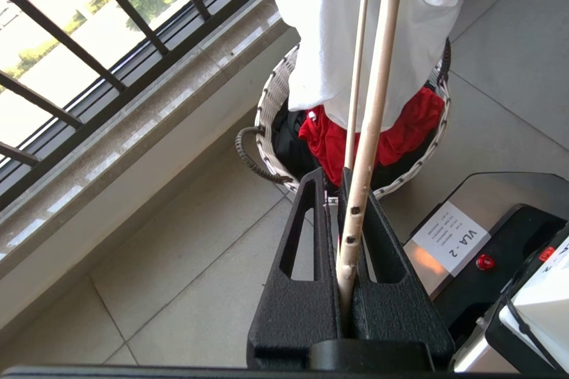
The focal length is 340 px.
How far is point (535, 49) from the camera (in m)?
1.011
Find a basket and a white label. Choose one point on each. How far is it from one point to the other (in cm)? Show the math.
Basket: at (276, 87), depth ≈ 74.2 cm
White label: at (452, 237), depth ≈ 65.0 cm
Offset across the image ≈ 46.3 cm
Depth offset = 74.2 − 65.0 = 9.2 cm
Distance = √(offset across the image² + depth offset²) = √(46.3² + 9.2²) = 47.2 cm
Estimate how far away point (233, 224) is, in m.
1.025
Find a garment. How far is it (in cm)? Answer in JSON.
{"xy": [321, 132], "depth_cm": 67.0}
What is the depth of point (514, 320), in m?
0.392
